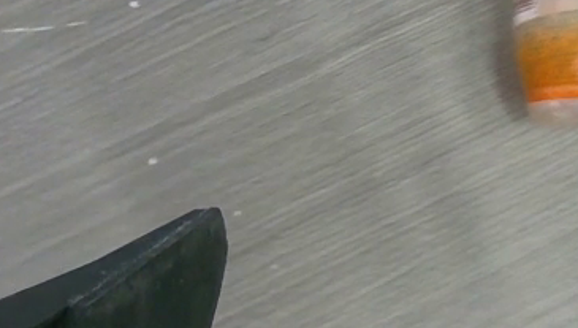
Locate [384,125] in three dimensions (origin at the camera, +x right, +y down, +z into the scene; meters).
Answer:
(0.045, -0.018, 0.319)

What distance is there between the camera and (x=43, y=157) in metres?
0.34

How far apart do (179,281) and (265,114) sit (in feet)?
0.66

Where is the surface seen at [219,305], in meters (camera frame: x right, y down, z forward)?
(-0.030, 0.065, 0.332)

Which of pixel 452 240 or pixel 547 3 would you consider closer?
pixel 547 3

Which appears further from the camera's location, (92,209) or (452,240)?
(92,209)

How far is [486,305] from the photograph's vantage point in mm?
314

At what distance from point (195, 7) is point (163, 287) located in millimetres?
228

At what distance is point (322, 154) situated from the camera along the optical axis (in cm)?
32.4

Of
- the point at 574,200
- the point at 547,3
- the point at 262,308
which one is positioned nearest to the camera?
the point at 547,3

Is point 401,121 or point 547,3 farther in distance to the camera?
point 401,121

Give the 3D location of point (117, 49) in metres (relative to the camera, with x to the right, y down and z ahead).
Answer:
(-0.076, -0.053, 0.336)

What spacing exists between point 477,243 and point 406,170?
4.8 cm

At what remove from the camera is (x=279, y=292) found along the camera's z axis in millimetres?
328

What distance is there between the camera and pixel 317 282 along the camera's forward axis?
0.33 metres

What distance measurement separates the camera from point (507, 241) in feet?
1.02

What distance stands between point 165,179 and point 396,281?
0.383 ft

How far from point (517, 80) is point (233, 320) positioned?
17.4cm

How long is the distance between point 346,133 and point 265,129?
0.04m

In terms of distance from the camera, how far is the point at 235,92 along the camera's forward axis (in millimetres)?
329

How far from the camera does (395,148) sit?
0.32 metres

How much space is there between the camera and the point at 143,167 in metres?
0.34

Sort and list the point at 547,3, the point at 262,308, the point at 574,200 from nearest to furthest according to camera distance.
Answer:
1. the point at 547,3
2. the point at 574,200
3. the point at 262,308
